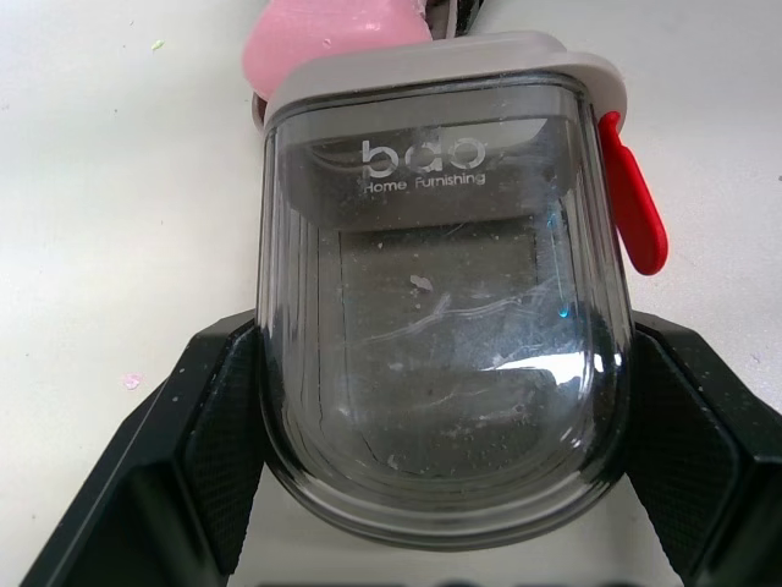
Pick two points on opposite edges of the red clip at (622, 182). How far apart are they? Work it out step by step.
Real size ~ 3.1 cm
Endpoints: (599, 124), (658, 270)
Apparent size = sqrt((658 - 599)**2 + (270 - 124)**2) = 157 px
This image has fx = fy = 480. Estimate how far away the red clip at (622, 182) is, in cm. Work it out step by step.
Depth = focal length * real size / apparent size = 480 * 3.1 / 157 = 9.5 cm
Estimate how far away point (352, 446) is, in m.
0.077
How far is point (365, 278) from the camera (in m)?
0.086
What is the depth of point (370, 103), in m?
0.089
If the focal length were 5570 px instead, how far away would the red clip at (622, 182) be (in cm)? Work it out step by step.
Depth = focal length * real size / apparent size = 5570 * 3.1 / 157 = 110.0 cm
